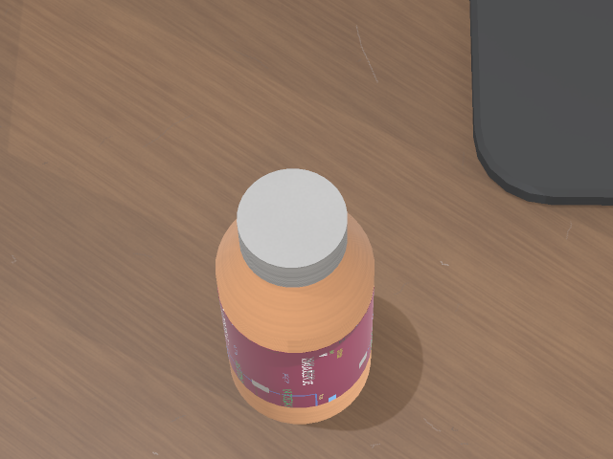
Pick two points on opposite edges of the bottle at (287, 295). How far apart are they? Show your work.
True size: about 4.4 cm
Opposite edges: (218, 295), (373, 295)
Size in pixels = 373 - 218 = 155 px
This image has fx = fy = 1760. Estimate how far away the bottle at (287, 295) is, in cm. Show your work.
Depth = focal length * true size / size in pixels = 1760 * 4.4 / 155 = 50.0 cm
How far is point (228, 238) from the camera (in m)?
0.501
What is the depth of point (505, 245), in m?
0.584
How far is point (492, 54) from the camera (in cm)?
60.5
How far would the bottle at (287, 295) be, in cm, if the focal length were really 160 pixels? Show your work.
Depth = focal length * true size / size in pixels = 160 * 4.4 / 155 = 4.5 cm
